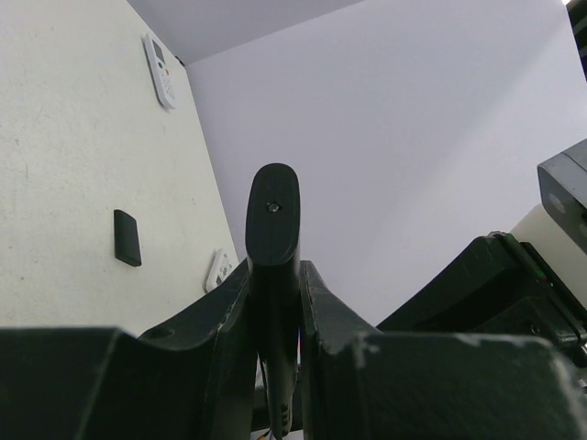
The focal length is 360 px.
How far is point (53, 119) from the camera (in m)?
0.363
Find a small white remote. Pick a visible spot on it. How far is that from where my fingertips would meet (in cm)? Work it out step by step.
Where the fingertips would meet: pixel (279, 265), depth ≈ 14.9 cm
Small white remote: pixel (160, 71), depth ≈ 66.4 cm
Forward = object depth − fingertip depth = 66.4 − 14.9 = 51.5 cm
Right of the fingertips ≈ -23.9 cm
Down from the fingertips ≈ -30.1 cm
Distance = √(forward² + right² + down²) = √(51.5² + (-23.9)² + (-30.1)²) = 64.3 cm
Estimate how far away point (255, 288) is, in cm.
9.3
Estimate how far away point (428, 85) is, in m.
0.858
